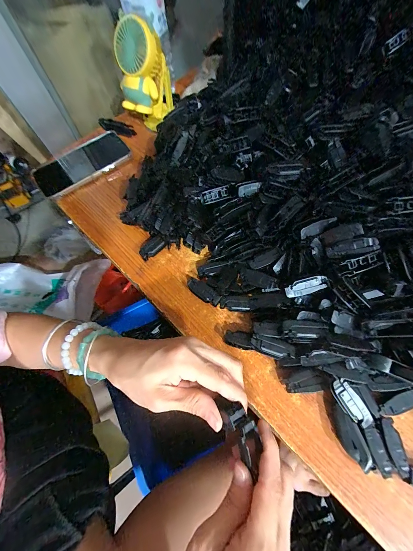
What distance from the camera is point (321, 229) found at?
0.27 metres

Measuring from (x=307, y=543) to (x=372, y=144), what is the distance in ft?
2.50

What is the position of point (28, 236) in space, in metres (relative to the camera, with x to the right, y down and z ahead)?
(-0.822, -0.179, 1.090)

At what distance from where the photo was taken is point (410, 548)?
21.4cm

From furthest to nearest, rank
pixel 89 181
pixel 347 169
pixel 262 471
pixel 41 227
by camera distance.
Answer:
pixel 41 227, pixel 89 181, pixel 347 169, pixel 262 471

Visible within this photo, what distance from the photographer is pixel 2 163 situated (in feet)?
3.25

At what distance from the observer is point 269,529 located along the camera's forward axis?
146mm

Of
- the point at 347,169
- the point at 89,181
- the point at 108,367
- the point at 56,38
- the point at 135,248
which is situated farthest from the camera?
the point at 56,38

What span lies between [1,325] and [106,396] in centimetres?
64.3

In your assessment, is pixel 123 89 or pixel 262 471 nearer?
pixel 262 471

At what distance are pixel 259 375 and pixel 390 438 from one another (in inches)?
5.34

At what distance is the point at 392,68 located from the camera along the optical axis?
349 millimetres

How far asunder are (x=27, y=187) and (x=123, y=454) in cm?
114.7

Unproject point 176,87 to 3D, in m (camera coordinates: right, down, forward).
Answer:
(-0.064, -0.410, 0.512)

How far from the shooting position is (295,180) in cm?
28.4

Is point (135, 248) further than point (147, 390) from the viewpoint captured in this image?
Yes

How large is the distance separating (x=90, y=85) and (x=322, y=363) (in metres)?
0.79

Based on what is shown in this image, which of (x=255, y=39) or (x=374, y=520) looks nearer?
(x=374, y=520)

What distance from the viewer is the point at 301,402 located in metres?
0.26

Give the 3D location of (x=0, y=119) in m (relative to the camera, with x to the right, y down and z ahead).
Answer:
(-0.441, -0.333, 0.503)

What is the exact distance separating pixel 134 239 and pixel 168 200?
0.09m

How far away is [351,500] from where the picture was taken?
229mm

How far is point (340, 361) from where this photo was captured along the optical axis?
246 mm
